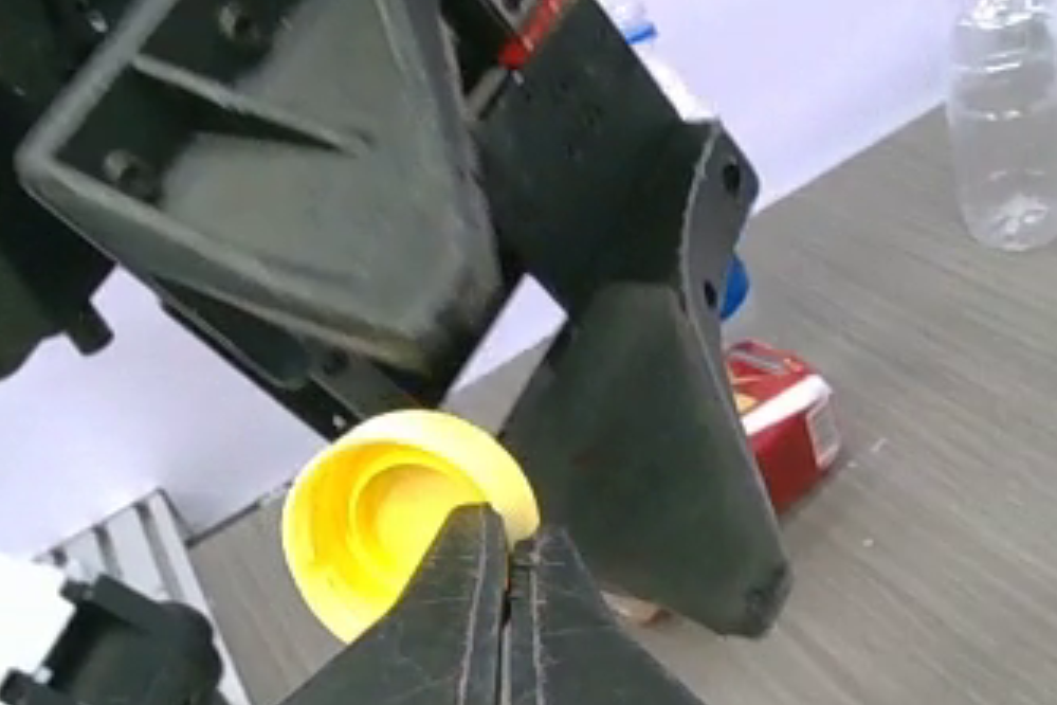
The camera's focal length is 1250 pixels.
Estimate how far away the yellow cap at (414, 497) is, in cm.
15.0
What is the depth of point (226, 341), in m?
0.21
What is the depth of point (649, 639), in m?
0.57
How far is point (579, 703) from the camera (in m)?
0.09
